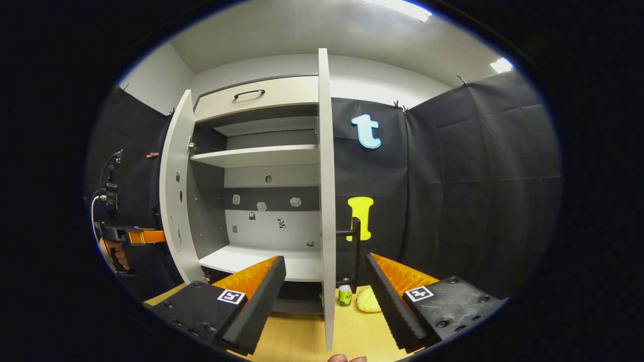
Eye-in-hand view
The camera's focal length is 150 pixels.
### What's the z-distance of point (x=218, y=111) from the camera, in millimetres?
325 millimetres

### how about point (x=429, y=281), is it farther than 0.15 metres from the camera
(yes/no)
No

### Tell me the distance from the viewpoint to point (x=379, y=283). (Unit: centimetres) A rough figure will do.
9 centimetres

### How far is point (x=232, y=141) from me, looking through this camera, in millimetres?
575 millimetres

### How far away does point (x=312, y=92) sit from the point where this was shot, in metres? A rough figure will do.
0.35 metres

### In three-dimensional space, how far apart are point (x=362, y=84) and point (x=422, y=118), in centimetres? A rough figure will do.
49 centimetres

